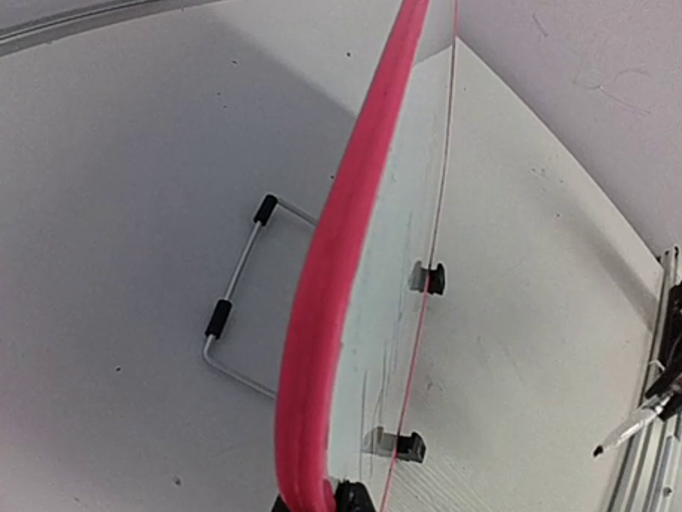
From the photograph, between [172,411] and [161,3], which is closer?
[172,411]

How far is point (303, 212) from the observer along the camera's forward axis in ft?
1.42

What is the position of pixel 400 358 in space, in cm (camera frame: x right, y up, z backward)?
(4.8, -8.3, -40.3)

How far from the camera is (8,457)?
0.23 meters

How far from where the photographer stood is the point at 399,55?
88mm

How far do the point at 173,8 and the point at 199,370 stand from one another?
407 mm

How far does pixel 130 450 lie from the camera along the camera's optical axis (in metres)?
0.27

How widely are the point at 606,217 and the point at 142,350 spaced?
0.71 metres

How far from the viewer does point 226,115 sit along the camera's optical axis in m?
0.45

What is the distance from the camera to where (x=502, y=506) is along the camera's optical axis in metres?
0.38

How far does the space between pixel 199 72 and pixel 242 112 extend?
2.46 inches

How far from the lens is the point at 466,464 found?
381 millimetres

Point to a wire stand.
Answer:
(217,318)

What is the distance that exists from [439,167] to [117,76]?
354 mm

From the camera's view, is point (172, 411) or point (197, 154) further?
point (197, 154)

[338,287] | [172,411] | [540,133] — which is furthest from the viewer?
[540,133]

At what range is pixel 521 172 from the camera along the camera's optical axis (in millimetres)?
656

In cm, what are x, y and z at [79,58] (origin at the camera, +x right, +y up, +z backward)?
(-23.7, 17.8, -39.6)
